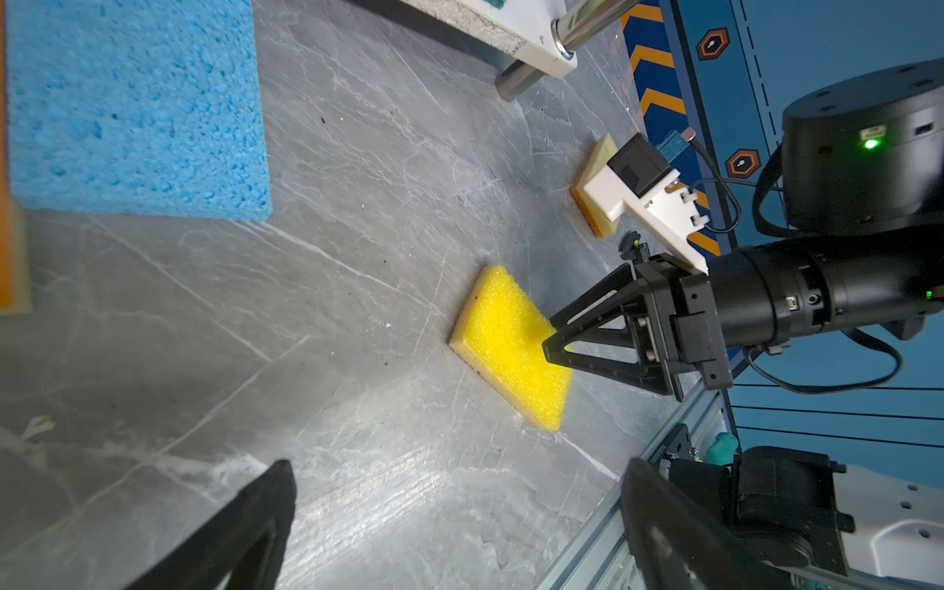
Input: gripper pushed 0.08 meters where it points... still short of the yellow sponge at (503, 328)? Write 1 for yes and 0 for no.
Output: 1
Input: How far to the side of the end effector does the yellow sponge at (503, 328) lie? A rough figure will do. Reply in plain English.
Output: 0.03 meters right, more or less.
